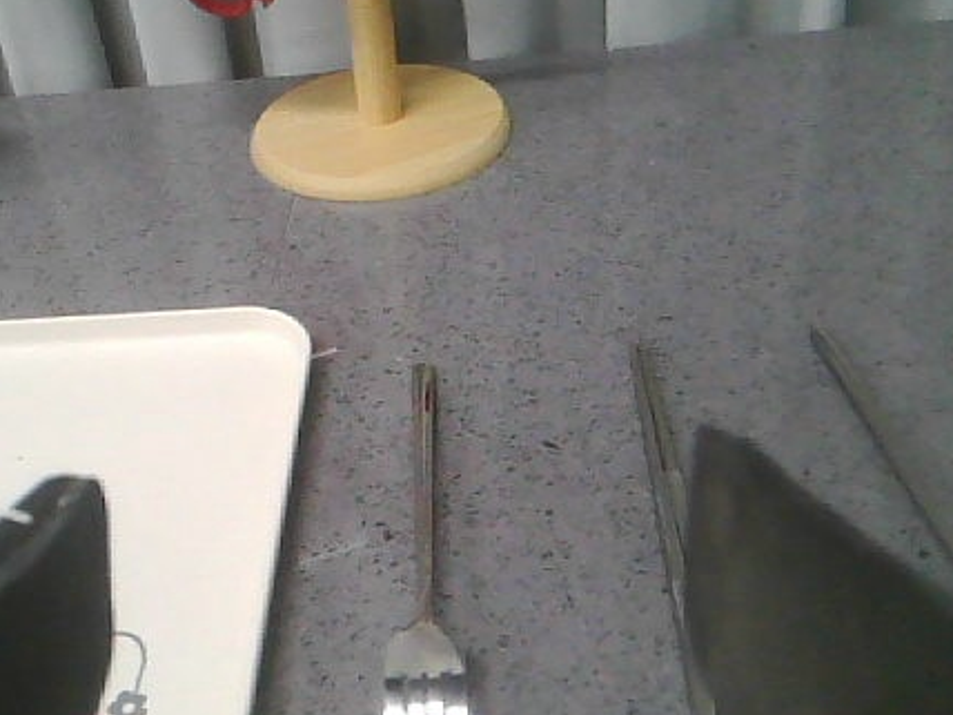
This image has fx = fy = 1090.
- In the image seen by the wrist camera, must the arm shift upward or downward to aim at the fork at 426,684?
(A) down
(B) up
- A
- Along the gripper's forward direction, how far do the fingertips have left to the fork at 426,684?
(A) 30.8 centimetres
(B) 16.3 centimetres
(C) 58.3 centimetres
- B
